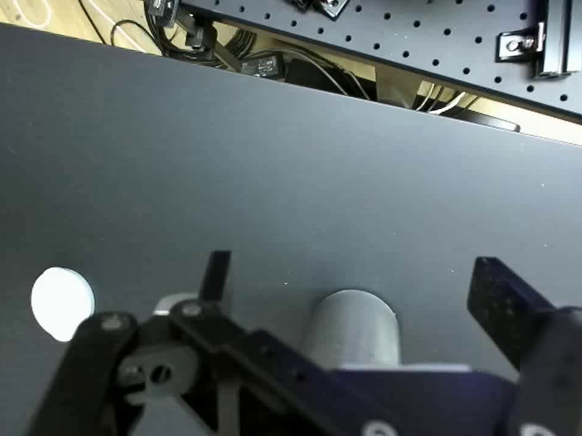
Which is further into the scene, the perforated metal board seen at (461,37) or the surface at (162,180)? the surface at (162,180)
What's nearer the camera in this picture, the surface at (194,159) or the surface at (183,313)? the surface at (183,313)
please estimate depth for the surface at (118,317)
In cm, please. 10.7 centimeters
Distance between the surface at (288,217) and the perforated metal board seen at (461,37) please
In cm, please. 25.1 centimeters
